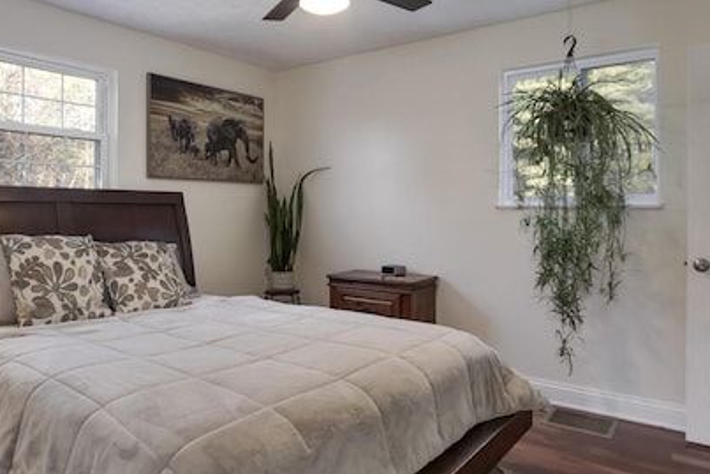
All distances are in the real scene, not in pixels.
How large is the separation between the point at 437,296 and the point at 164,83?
254cm

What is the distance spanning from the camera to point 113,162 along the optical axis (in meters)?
3.56

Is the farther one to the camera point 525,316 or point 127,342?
point 525,316

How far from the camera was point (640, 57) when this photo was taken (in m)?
3.43

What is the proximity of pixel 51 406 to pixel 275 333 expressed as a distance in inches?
38.0

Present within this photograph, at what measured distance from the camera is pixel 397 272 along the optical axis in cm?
406

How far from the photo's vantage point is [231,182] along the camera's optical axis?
4.48 meters

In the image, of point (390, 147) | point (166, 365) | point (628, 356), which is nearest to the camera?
point (166, 365)

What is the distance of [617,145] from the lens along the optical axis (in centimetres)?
335

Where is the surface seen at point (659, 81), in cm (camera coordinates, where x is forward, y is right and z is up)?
(335, 174, 90)

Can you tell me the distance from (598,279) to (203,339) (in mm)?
2470

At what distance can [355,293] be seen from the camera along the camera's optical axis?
3.94 metres

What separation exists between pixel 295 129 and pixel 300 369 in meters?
3.28

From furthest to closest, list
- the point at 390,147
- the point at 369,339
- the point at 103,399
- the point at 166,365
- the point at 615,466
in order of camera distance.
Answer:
1. the point at 390,147
2. the point at 615,466
3. the point at 369,339
4. the point at 166,365
5. the point at 103,399

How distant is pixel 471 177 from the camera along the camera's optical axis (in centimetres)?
393

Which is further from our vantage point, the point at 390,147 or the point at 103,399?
the point at 390,147

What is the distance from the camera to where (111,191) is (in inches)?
134

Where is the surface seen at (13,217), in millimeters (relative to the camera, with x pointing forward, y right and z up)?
(2854, -1912, 106)

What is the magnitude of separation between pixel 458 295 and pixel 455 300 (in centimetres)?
5

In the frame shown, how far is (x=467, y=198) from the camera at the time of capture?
396 cm

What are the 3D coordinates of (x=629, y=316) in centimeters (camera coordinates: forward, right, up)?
(348, 160, -46)

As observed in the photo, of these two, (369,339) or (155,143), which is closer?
(369,339)

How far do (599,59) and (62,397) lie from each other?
345 centimetres
